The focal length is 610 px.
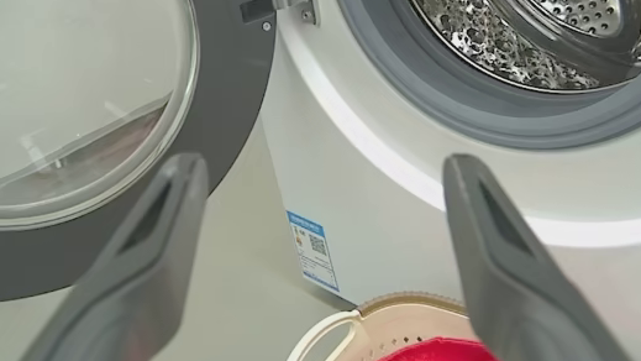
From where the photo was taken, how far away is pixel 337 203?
687mm

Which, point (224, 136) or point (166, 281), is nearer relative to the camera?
point (166, 281)

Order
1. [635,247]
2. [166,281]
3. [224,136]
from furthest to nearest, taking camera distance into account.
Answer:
[224,136] → [635,247] → [166,281]

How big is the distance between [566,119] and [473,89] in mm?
91

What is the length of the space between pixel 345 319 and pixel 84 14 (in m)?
0.359

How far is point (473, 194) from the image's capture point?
0.104 meters

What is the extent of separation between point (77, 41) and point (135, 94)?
0.065m

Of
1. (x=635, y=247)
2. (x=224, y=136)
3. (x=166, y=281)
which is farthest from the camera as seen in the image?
(x=224, y=136)

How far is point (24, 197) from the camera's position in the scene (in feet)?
1.603

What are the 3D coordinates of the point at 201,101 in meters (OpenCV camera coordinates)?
(-0.113, -0.073, 0.558)

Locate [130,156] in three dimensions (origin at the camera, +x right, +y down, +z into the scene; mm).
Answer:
(-171, -21, 527)

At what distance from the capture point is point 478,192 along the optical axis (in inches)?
4.12

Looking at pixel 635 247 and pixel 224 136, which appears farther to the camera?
pixel 224 136

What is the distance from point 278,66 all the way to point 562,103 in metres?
0.295

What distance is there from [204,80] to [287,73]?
4.48 inches

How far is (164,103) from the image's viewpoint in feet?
1.751

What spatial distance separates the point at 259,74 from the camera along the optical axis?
1.939 ft

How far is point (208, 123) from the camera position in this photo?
1.862 feet

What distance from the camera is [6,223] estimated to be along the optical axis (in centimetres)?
48.7

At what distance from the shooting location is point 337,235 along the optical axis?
71.9 cm

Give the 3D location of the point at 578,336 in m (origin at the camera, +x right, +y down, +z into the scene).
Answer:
(0.033, 0.020, 0.079)

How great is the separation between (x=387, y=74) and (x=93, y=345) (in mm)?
514
